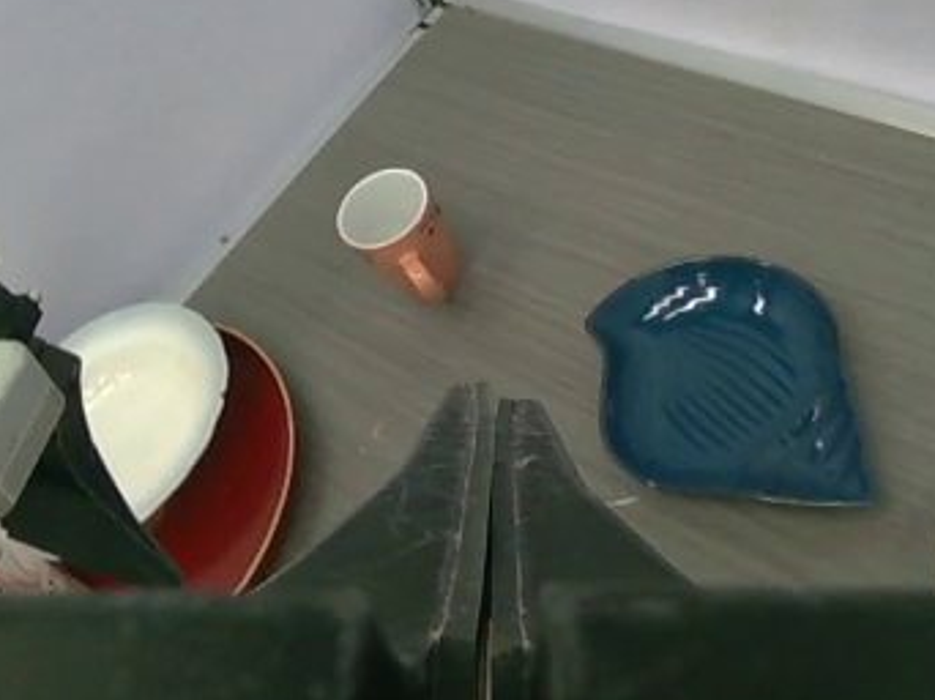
* **the blue dish width across:** 144 mm
